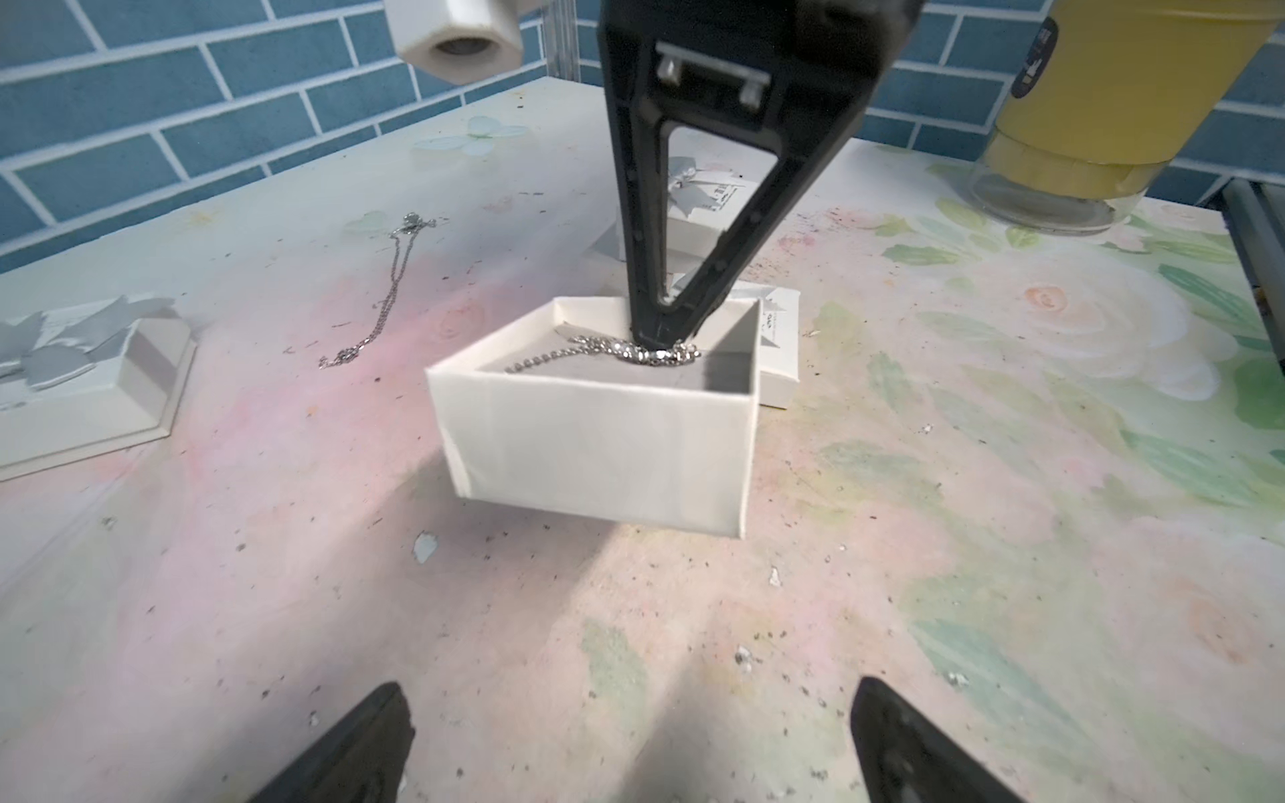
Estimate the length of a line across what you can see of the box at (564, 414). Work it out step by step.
True size ≈ 6.5 cm
Edges: (434, 412), (757, 418)
Apparent size = √((757 - 434)² + (418 - 412)²) = 323 px
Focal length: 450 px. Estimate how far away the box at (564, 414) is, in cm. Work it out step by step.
Distance = focal length · true size / apparent size = 450 · 6.5 / 323 = 9.1 cm
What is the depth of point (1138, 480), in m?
0.199
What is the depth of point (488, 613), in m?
0.161
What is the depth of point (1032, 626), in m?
0.159
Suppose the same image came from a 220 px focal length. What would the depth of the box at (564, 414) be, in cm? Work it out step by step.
Distance = focal length · true size / apparent size = 220 · 6.5 / 323 = 4.4 cm
